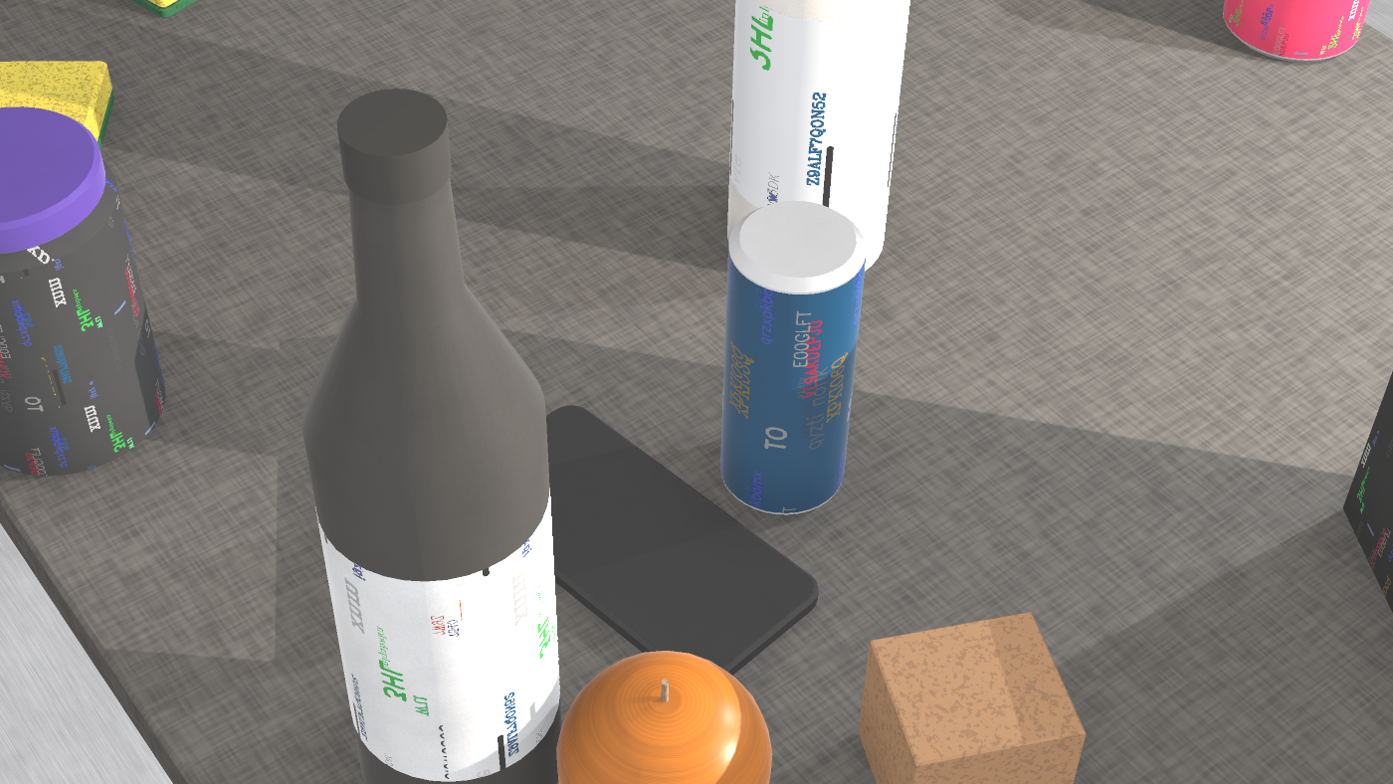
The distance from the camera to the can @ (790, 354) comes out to 78.9 cm.
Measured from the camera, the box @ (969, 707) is 72.0 cm away.
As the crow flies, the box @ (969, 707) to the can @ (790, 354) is 15.6 cm.
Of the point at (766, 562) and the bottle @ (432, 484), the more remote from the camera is the point at (766, 562).
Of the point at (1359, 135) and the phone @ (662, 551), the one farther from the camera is the point at (1359, 135).
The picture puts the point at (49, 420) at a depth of 83.8 cm.
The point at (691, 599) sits 81.7 cm from the camera.
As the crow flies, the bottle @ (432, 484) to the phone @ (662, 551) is 23.6 cm.
